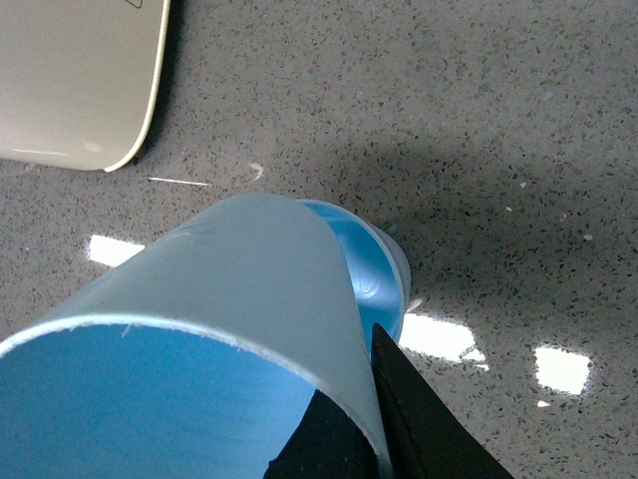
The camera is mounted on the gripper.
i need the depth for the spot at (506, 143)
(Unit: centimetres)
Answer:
19.3 centimetres
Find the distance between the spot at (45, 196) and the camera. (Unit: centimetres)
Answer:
32.4 centimetres
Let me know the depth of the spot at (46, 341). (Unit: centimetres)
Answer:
8.3 centimetres
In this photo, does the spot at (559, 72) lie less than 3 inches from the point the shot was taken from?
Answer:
no
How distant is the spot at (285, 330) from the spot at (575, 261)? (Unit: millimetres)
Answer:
174 millimetres
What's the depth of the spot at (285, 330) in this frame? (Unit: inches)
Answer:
2.5 inches
